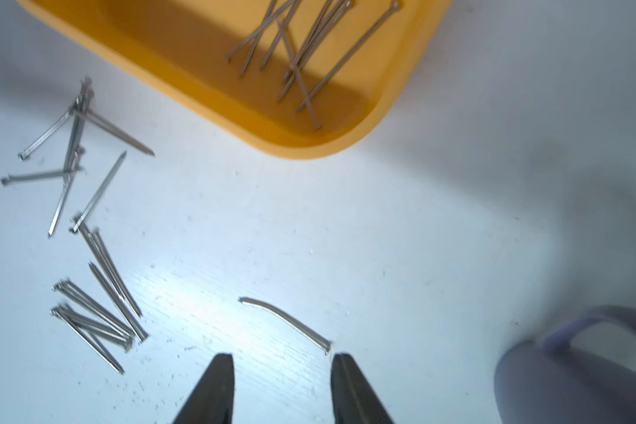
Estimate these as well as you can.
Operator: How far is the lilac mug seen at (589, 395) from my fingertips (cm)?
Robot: 15.8
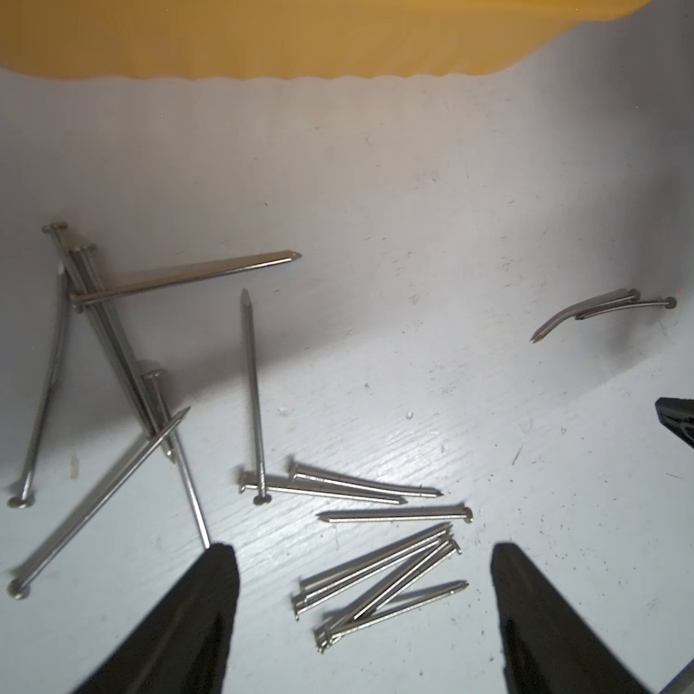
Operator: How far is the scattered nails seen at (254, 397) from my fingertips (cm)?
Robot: 7.4
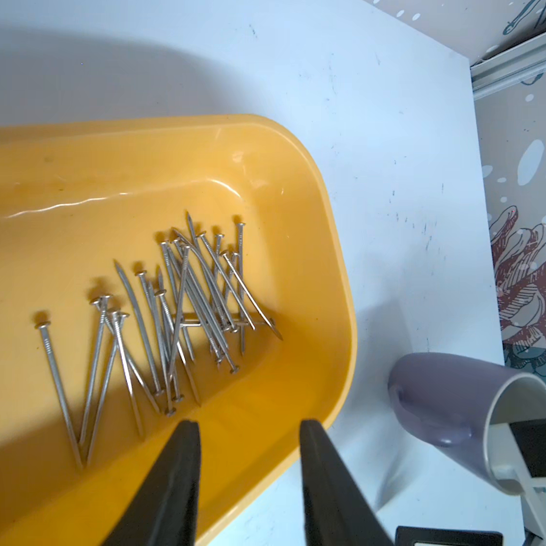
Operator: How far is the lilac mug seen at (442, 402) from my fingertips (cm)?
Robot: 23.6
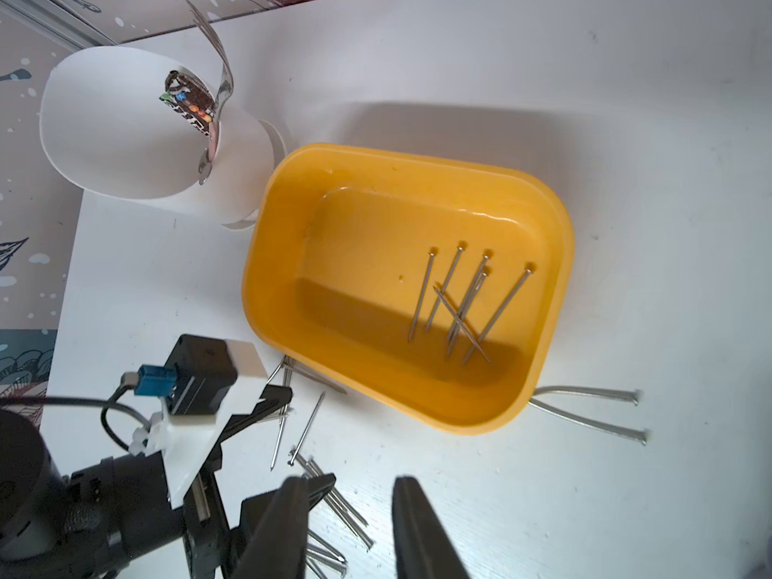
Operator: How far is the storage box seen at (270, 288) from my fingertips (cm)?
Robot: 27.3
